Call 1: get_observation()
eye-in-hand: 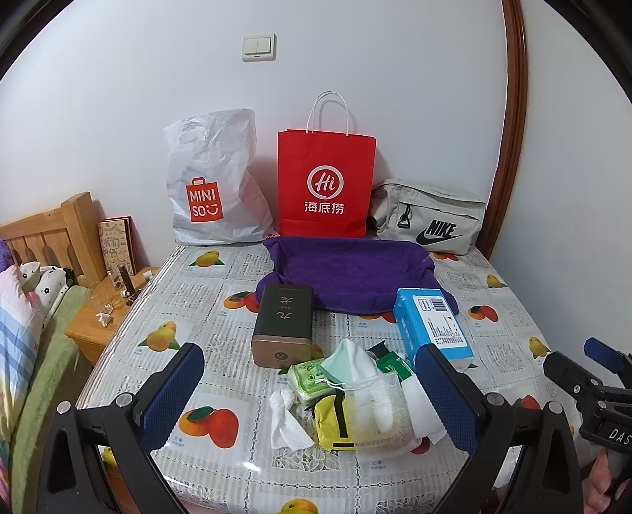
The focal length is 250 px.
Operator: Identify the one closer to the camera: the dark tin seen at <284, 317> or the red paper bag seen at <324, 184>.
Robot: That's the dark tin.
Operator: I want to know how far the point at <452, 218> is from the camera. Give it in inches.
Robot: It's 24.1 inches away.
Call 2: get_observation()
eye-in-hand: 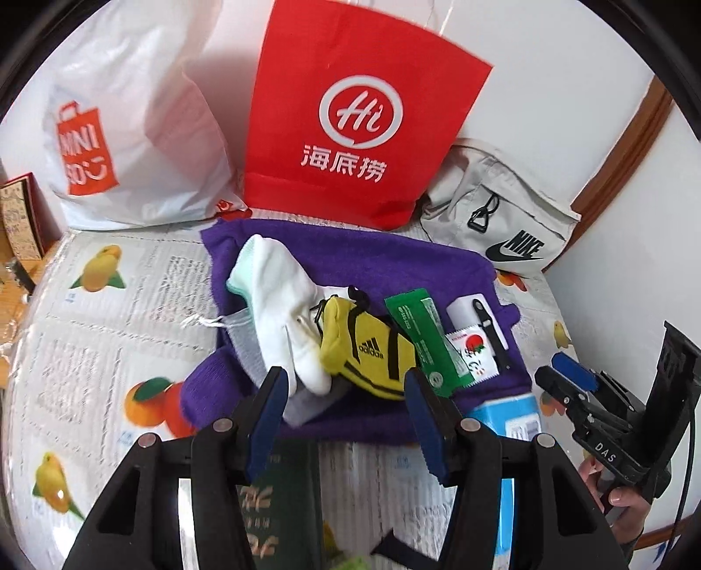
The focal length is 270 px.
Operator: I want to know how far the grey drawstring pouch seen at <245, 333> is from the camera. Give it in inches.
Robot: Approximately 7.7 inches.
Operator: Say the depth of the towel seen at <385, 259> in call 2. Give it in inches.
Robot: I'd say 12.6 inches.
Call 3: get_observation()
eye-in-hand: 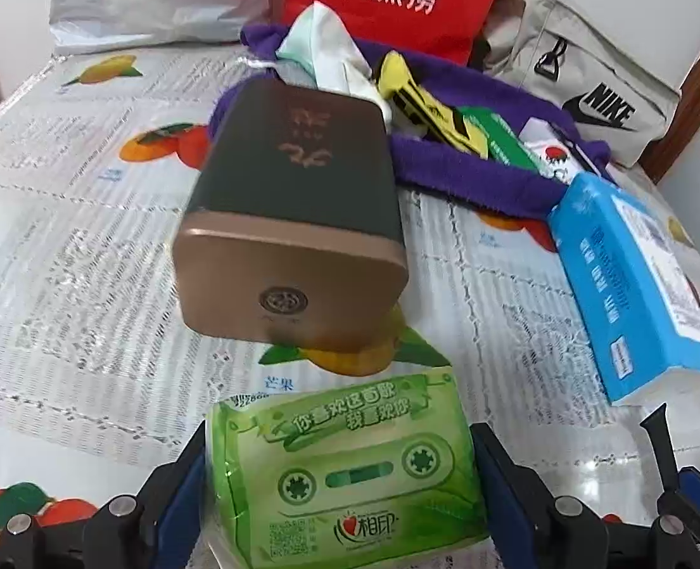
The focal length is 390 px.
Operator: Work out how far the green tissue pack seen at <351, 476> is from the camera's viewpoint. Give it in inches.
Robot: 3.5 inches from the camera.
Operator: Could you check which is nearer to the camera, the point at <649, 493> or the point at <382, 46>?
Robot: It's the point at <649, 493>.
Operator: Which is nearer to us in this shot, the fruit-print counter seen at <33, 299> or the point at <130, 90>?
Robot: The fruit-print counter seen at <33, 299> is closer.
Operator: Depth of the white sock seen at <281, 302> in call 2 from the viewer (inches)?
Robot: 7.9 inches, roughly.
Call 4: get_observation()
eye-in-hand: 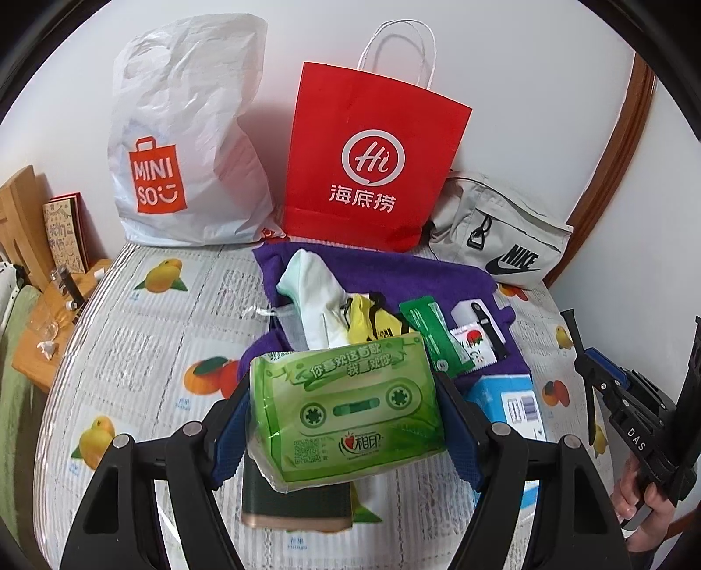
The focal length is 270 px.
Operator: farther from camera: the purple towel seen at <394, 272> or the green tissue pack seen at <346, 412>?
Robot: The more distant is the purple towel.
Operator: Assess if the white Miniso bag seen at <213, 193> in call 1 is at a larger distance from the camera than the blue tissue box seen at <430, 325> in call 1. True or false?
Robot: True.
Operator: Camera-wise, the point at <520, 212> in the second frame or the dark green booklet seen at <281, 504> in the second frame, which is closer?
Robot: Pretty sure it's the dark green booklet seen at <281, 504> in the second frame.
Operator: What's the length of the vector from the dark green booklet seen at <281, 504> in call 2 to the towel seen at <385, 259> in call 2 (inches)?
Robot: I'd say 10.9 inches.
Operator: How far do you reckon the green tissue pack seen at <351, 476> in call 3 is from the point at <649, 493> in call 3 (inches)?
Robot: Around 8.3 inches.
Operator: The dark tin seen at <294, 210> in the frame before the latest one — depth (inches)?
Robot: That's 5.0 inches.
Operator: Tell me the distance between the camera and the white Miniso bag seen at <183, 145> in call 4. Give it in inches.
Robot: Around 8.4 inches.
